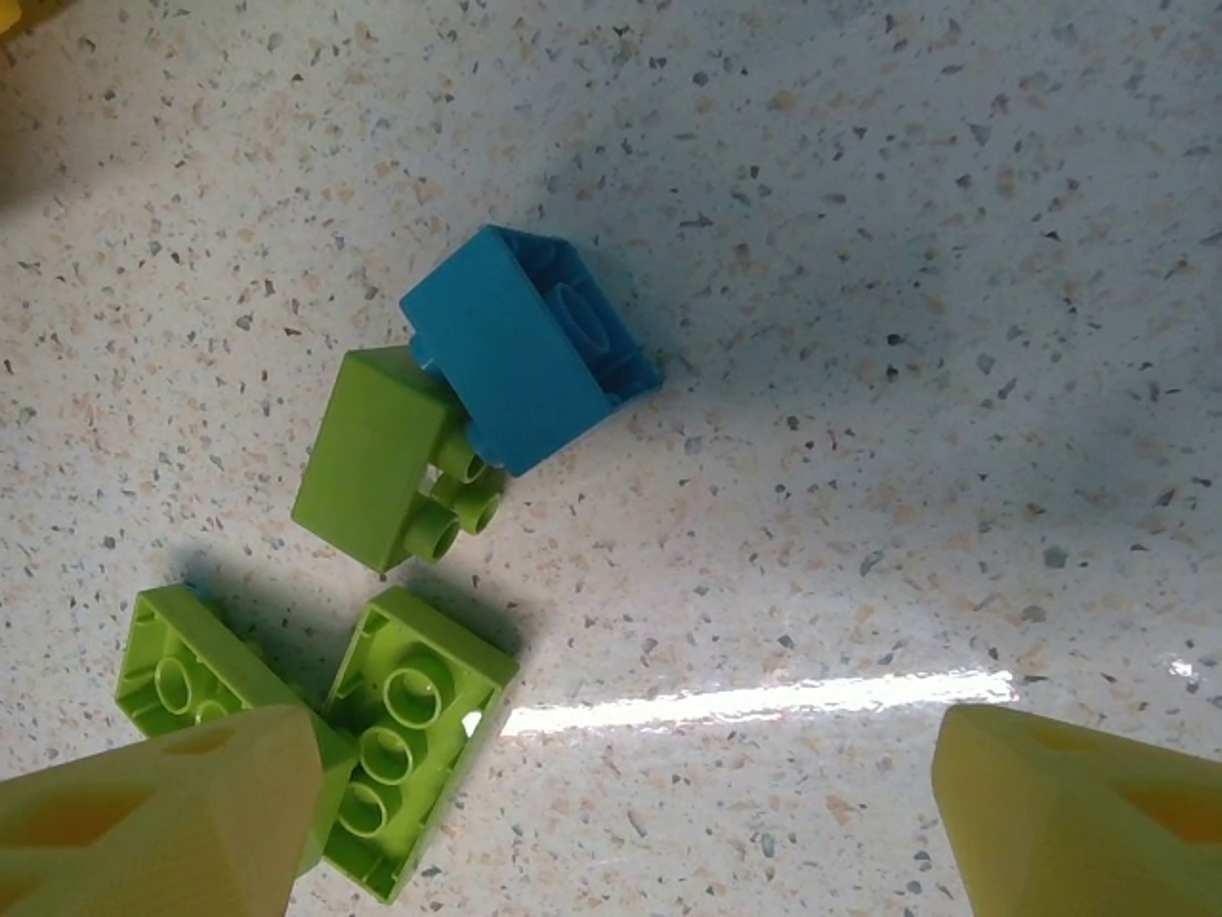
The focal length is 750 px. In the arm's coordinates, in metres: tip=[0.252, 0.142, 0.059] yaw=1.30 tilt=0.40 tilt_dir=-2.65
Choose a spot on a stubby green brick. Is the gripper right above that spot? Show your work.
Stubby green brick: at (392, 461)
Going straight down, the gripper lands at: (699, 606)
Error right in the image ~ -0.042 m
Error up in the image ~ 0.032 m
Image right, in the arm's axes = (cos(yaw), sin(yaw)) = (cos(1.30), sin(1.30)) = (0.267, 0.964)
Image up, in the arm's axes = (-sin(yaw), cos(yaw)) = (-0.964, 0.267)
Move = error right * image right + error up * image up = -0.042 * (0.267, 0.964) + 0.032 * (-0.964, 0.267) = (-0.042, -0.032) m
Goal = tip + move = (0.252, 0.142) + (-0.042, -0.032) = (0.210, 0.110) m
Length of the move = sqrt((-0.042)**2 + (-0.032)**2) = 0.053 m
Lined up (within 0.02 m)? 0.053 >= 0.02, so no
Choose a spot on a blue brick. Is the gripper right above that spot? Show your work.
Blue brick: at (531, 344)
Going straight down, the gripper lands at: (699, 606)
Error right in the image ~ -0.018 m
Error up in the image ~ 0.049 m
Image right, in the arm's axes = (cos(yaw), sin(yaw)) = (cos(1.30), sin(1.30)) = (0.267, 0.964)
Image up, in the arm's axes = (-sin(yaw), cos(yaw)) = (-0.964, 0.267)
Move = error right * image right + error up * image up = -0.018 * (0.267, 0.964) + 0.049 * (-0.964, 0.267) = (-0.052, -0.004) m
Goal = tip + move = (0.252, 0.142) + (-0.052, -0.004) = (0.200, 0.138) m
Length of the move = sqrt((-0.052)**2 + (-0.004)**2) = 0.052 m
Lined up (within 0.02 m)? 0.052 >= 0.02, so no
